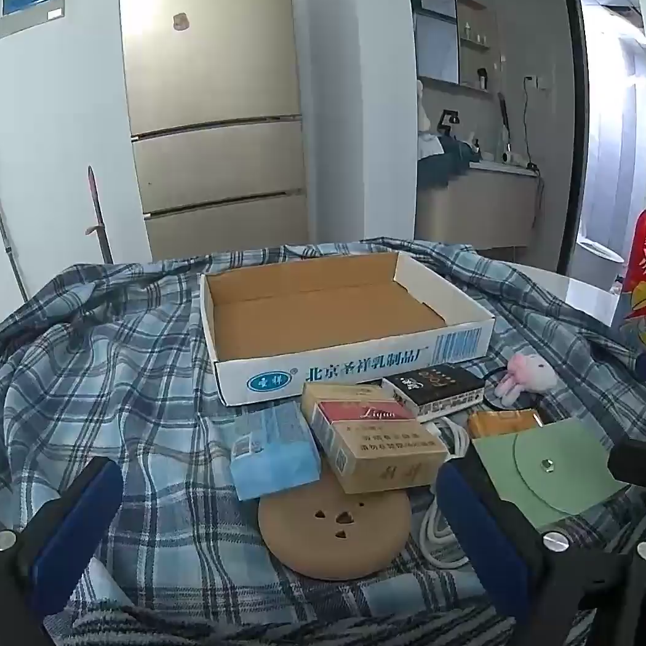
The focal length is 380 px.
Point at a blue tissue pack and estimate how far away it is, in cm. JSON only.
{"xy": [274, 451], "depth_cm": 17.6}
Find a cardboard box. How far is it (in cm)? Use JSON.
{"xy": [336, 317], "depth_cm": 38.2}
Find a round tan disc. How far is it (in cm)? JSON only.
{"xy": [322, 531], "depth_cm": 17.0}
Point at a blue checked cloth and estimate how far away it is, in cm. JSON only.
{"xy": [100, 367], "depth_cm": 32.6}
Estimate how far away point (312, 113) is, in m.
1.469
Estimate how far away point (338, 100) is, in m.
1.248
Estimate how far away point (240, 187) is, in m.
1.078
